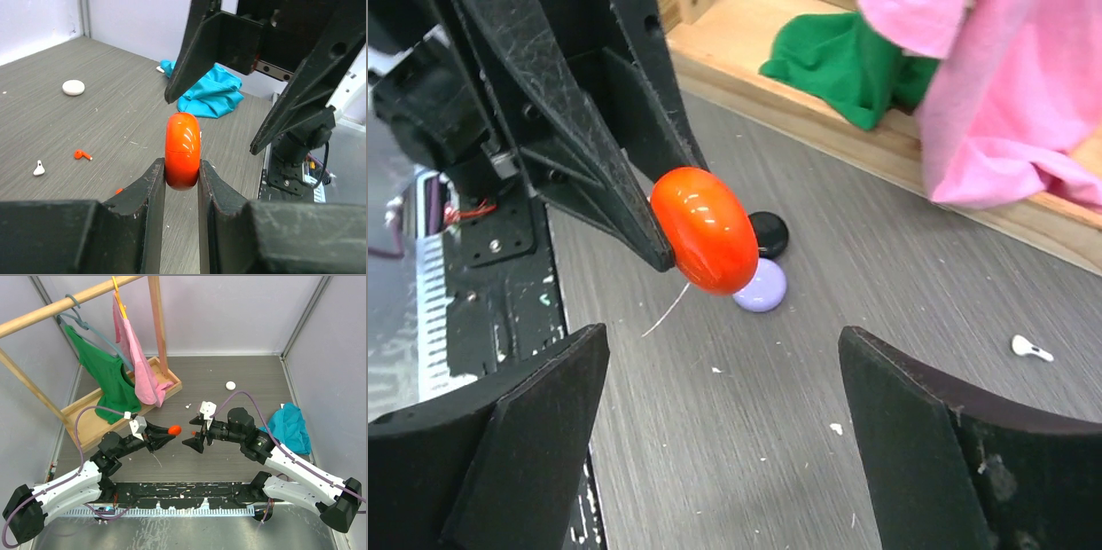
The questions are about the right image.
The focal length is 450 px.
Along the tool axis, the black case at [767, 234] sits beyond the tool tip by 21 cm.
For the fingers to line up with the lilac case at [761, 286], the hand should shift 3 cm to the right.
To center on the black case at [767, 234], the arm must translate right.
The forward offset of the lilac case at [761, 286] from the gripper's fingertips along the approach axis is 16 cm.
